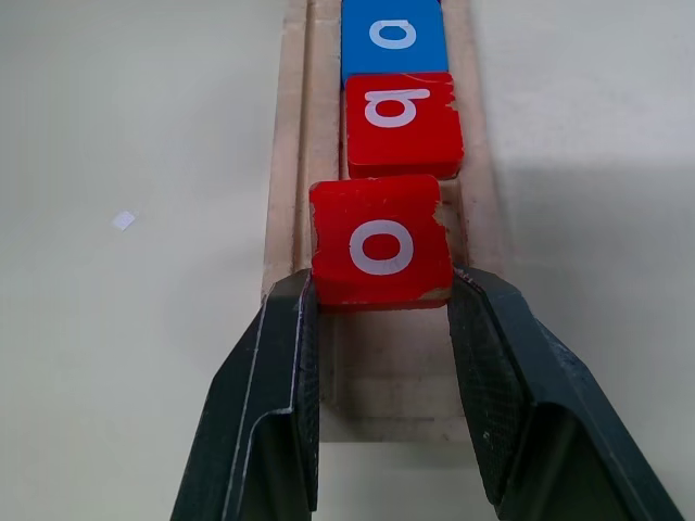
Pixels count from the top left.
More than 0.085 metres between the camera and the wooden tray at (x=290, y=163)?
=> yes
From this vantage point, how far off is the point at (x=631, y=281)?
=> around 0.107 metres
hey which is further back, the point at (x=404, y=302) or the point at (x=343, y=48)
=> the point at (x=343, y=48)
What's the depth of the point at (x=443, y=137) in this frame?
=> around 0.116 metres
In three-dimensional space, how far apart are the point at (x=404, y=302) and the wooden tray at (x=290, y=163)?
=> around 0.052 metres
